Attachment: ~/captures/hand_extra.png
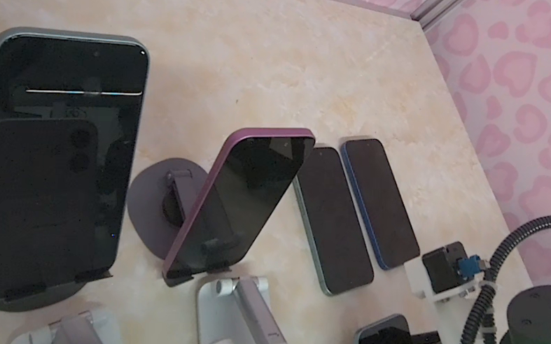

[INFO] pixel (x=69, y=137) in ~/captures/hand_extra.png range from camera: 25.9 cm
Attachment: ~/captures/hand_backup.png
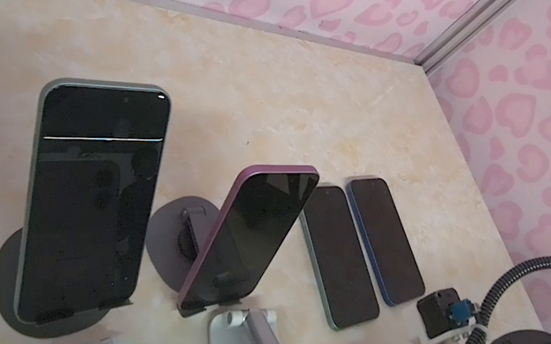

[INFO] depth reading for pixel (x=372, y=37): 78.8 cm
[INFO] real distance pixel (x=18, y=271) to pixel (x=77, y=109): 9.8 cm
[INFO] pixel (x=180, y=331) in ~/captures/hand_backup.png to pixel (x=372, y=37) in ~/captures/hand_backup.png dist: 56.4 cm
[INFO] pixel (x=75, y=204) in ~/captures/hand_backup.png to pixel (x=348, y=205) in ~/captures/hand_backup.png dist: 34.1 cm
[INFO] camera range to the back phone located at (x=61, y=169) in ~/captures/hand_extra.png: 26.6 cm
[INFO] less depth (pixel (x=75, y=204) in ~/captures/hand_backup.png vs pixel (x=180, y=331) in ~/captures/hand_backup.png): pixel (x=75, y=204) in ~/captures/hand_backup.png
